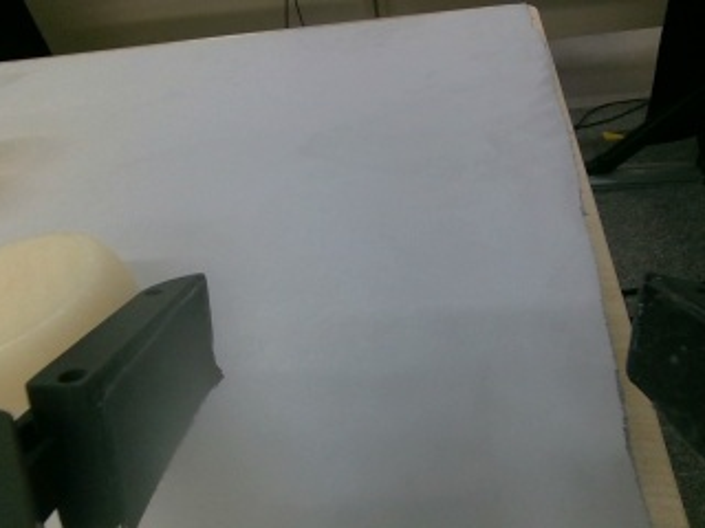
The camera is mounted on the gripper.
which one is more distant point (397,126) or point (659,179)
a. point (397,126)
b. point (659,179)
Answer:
b
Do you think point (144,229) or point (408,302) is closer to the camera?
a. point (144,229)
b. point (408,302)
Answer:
b
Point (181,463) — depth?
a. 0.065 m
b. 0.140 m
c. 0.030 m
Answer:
b
